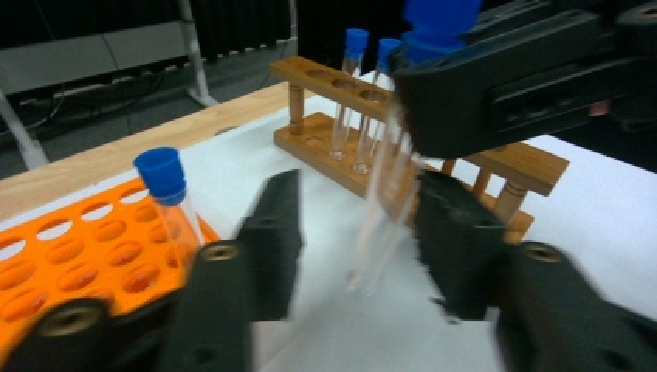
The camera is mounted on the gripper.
Is the x-value of the blue-capped test tube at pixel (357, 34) larger than that of the blue cap at pixel (158, 165) in the image? yes
Sweeping sideways from the photo's centre, which direction gets you to the edge without ever passing the light wooden test-tube rack at pixel (530, 168), right or left? left
If the robot clears objects from right to left in the image, which does it pick first, the blue cap at pixel (158, 165) or the blue-capped test tube? the blue-capped test tube
Is the light wooden test-tube rack at pixel (530, 168) closer to the image's left edge than to its right edge? no
Were the two exactly the same model, which would appear tinier in this gripper's view, the blue cap at pixel (158, 165) or the blue-capped test tube? the blue-capped test tube
Does reaching the blue cap at pixel (158, 165) with the camera take a longer move than reaching the blue-capped test tube? no
